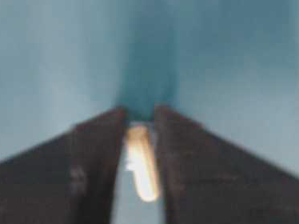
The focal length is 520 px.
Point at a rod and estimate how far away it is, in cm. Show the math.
Pixel: (142, 162)
Edges: (134, 125), (147, 202)
Apparent size = √((147 - 134)² + (202 - 125)²) = 78 px
Real size ≈ 2.8 cm
Distance = focal length · real size / apparent size = 520 · 2.8 / 78 = 18.7 cm
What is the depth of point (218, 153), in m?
0.106
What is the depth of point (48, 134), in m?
0.181
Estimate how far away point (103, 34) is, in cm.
16.8
